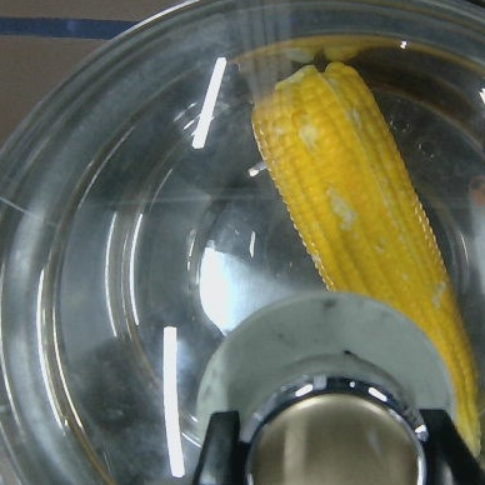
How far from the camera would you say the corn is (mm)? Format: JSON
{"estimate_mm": 216}
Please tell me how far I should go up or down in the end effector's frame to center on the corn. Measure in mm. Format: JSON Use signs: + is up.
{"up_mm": 86}
